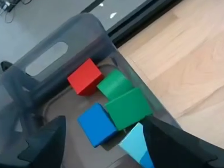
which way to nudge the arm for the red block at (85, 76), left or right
left
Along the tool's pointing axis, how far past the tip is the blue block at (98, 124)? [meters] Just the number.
0.073
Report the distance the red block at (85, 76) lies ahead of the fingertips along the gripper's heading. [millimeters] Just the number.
121
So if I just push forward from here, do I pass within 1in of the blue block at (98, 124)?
no
